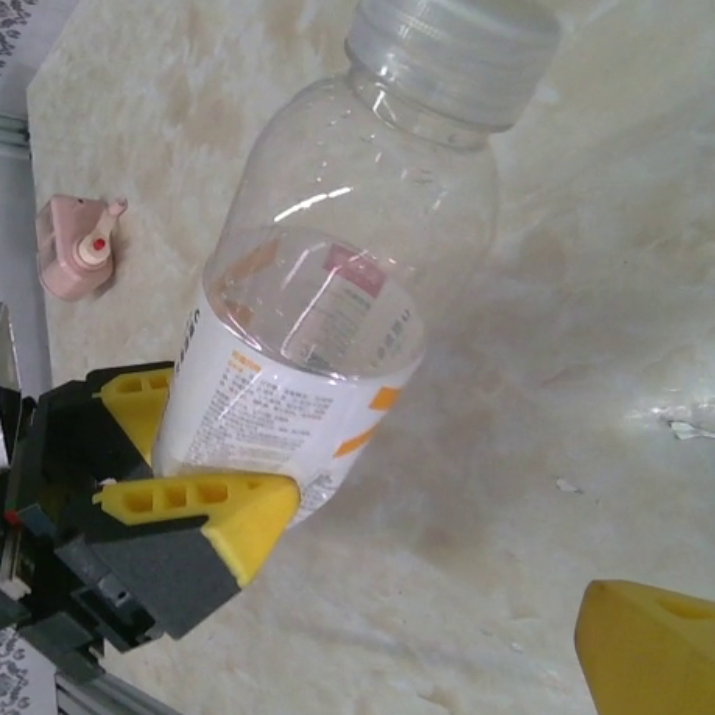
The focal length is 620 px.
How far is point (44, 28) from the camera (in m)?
0.67
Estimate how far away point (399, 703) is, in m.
0.34
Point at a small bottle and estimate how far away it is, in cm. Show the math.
Location: (75, 226)
Edges: (72, 299), (83, 199)
Span in pixels = √((83 − 72)² + (299 − 199)²) = 101 px
Actual span ≈ 9.4 cm
Distance = focal length × actual span / span in pixels = 620 × 9.4 / 101 = 57.7 cm
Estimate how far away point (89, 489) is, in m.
0.24
